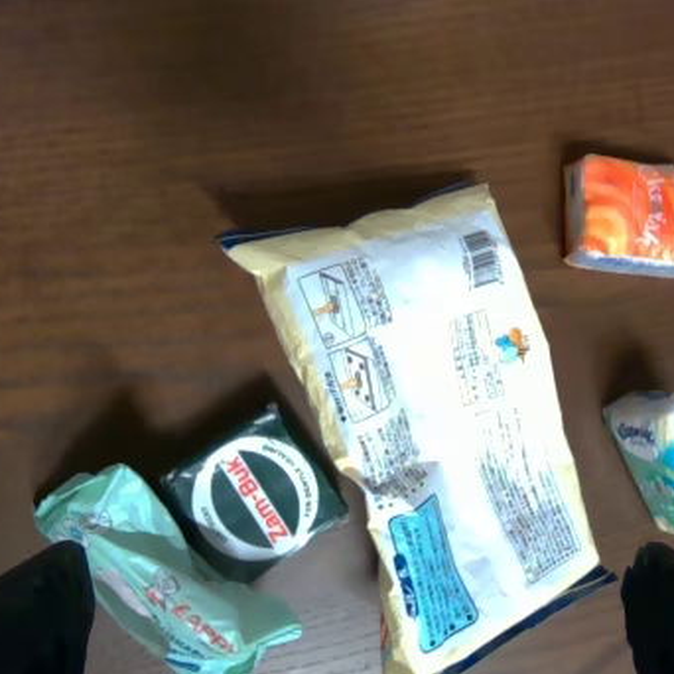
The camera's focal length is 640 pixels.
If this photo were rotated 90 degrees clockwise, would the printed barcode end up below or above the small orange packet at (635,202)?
above
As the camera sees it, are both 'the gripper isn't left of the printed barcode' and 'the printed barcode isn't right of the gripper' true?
no
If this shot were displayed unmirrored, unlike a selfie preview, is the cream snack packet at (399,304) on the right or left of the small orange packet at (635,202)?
left
